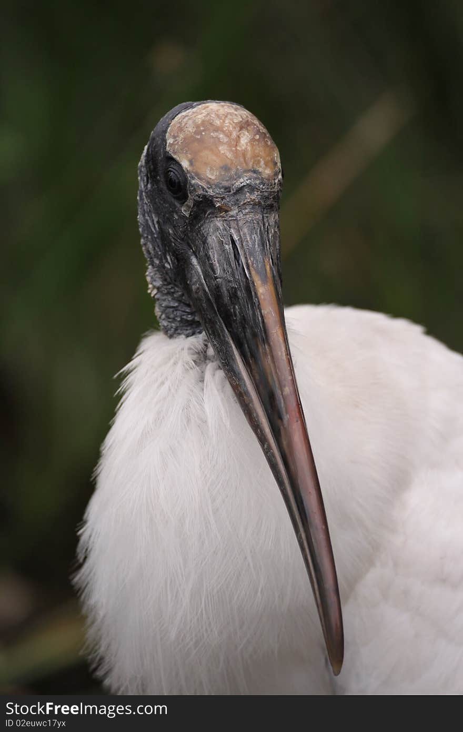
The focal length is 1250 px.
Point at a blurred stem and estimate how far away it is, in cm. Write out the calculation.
Position in the image: (342, 165)
Endpoints: (282, 253), (402, 95)
Apparent span = √((402 − 282)² + (253 − 95)²) = 198 px
Physical span ≈ 12.0 cm
Depth = focal length × physical span ÷ apparent span = 1250 × 12.0 ÷ 198 = 75.8 cm
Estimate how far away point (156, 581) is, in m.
0.475
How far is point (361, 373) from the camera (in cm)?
51.5
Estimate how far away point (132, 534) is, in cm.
47.5
